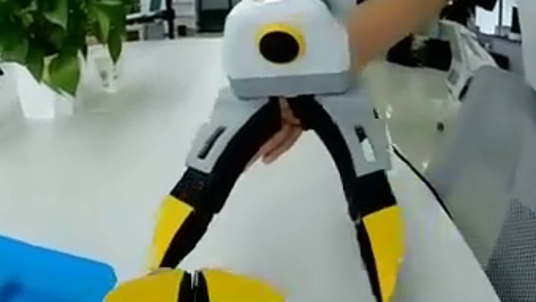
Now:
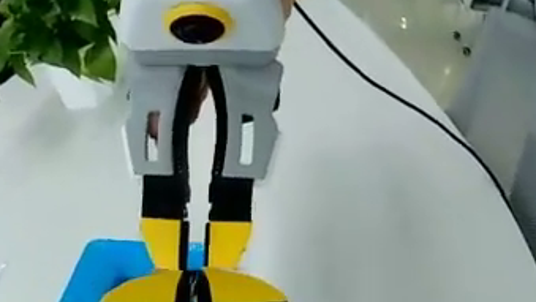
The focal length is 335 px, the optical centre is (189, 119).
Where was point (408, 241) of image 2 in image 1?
out of view
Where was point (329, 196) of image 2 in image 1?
[273, 246]
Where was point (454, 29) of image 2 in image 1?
[438, 120]
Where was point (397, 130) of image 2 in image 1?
hidden
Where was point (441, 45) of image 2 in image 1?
[425, 133]
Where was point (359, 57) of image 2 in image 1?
hidden
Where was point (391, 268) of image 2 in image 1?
out of view
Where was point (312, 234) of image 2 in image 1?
hidden
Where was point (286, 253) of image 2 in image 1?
hidden
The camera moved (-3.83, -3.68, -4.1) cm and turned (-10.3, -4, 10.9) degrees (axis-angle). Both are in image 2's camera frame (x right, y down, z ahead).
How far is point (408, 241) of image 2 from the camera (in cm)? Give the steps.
In image 1: out of view, so can't triangulate
Depth ≈ 23.9 cm
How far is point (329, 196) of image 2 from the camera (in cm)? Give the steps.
In image 1: (273, 246)
Lens distortion: too large to triangulate
Depth ≈ 31.8 cm
